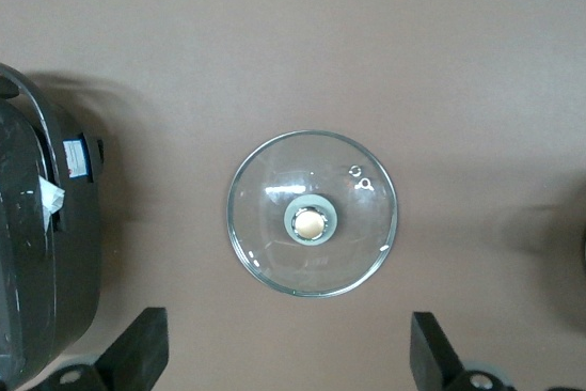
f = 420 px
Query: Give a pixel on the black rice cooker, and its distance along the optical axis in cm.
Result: 19,237, 42.5cm
